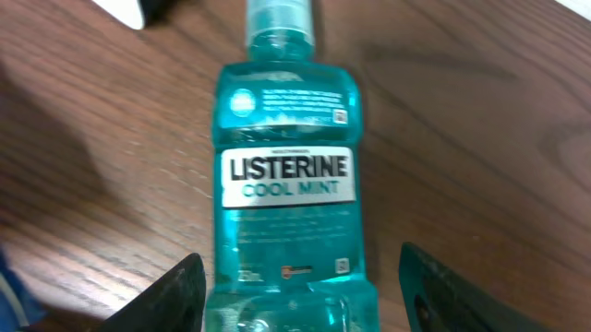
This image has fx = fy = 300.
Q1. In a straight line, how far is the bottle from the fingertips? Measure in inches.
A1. 0.7in

